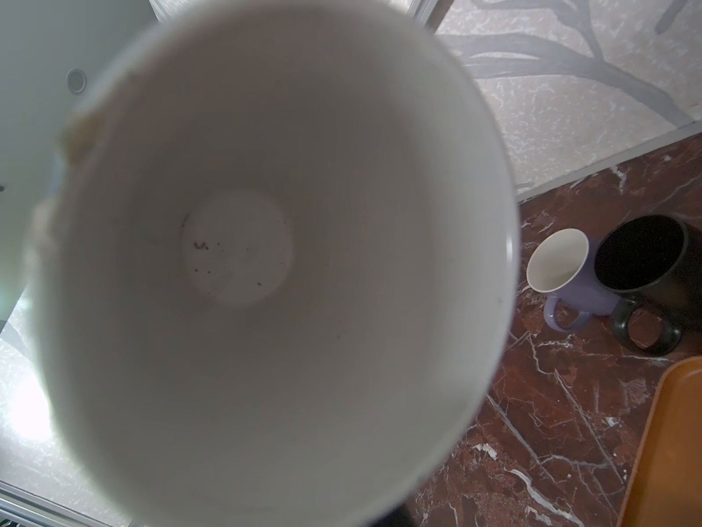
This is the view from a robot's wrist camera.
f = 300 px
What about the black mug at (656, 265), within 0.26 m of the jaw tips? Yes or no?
no

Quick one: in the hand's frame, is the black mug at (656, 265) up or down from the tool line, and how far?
down: 0.059 m

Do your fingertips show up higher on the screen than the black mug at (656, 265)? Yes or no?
no

